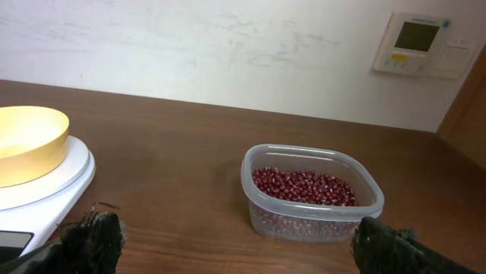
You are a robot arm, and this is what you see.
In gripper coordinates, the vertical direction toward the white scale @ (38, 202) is down.
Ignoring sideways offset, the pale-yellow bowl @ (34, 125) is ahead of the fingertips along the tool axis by 0.23 metres.
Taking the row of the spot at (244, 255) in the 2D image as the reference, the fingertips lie above it.
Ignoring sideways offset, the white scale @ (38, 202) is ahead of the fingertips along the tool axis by 0.14 metres.
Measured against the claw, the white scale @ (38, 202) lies left.
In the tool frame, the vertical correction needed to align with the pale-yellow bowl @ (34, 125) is 0.05 metres down.
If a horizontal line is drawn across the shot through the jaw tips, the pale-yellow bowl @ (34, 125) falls above it.
